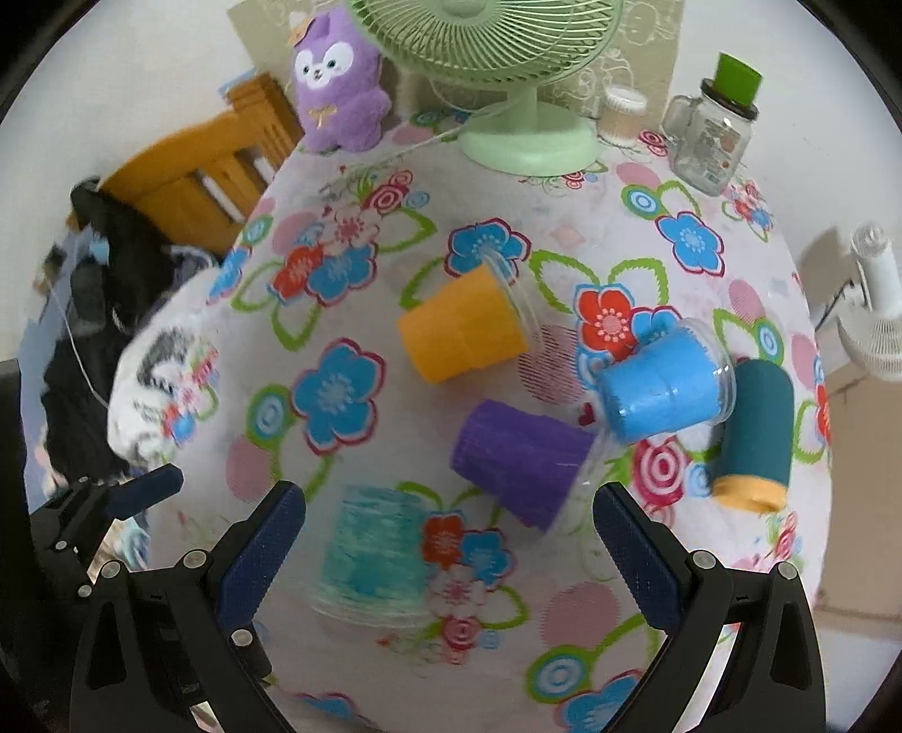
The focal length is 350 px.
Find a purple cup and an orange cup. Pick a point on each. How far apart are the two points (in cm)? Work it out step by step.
Purple cup: at (522, 460), depth ≈ 17.9 cm
Orange cup: at (465, 333), depth ≈ 21.5 cm
Gap across the image ≈ 7.8 cm
Depth gap = 21.5 - 17.9 = 3.6 cm
Total distance = √(gap across the image² + depth gap²) = √(7.8² + 3.6²) = 8.6 cm
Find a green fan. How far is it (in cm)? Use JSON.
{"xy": [527, 136], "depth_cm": 32.0}
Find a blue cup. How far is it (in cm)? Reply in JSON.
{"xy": [663, 389], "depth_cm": 18.3}
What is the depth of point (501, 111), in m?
0.310
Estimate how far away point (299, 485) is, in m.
0.257
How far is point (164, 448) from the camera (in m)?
0.288
